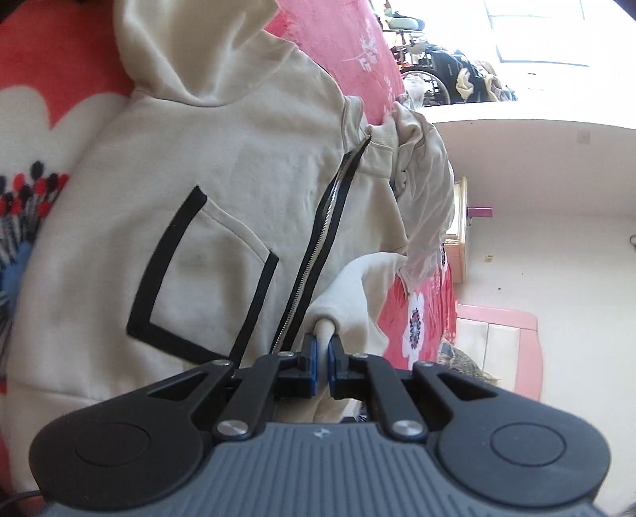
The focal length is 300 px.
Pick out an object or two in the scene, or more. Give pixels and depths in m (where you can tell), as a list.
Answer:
- red floral blanket [52,72]
- pink-framed cabinet [517,318]: 1.380 m

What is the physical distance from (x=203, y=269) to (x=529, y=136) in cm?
191.7

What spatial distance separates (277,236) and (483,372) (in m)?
1.417

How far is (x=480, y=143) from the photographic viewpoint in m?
1.522

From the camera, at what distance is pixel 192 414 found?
6.3cm

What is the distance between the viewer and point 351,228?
424mm

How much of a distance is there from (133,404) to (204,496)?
36 mm

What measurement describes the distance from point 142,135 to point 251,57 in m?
0.163

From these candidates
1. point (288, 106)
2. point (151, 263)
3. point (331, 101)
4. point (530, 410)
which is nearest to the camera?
point (530, 410)

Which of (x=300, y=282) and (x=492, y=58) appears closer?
(x=300, y=282)

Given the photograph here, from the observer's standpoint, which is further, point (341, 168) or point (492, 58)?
point (492, 58)

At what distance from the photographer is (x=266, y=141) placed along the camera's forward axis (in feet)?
0.924

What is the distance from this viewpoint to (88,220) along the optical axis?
0.479 ft

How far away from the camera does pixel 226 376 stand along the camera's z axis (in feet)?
0.285

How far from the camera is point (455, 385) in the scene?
81 mm

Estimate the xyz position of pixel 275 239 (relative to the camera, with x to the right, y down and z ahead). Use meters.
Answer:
(-0.044, -0.035, 0.296)

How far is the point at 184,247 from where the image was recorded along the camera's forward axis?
21.2cm

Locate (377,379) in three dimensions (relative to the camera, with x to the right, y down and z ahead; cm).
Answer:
(1.8, 3.2, 8.6)
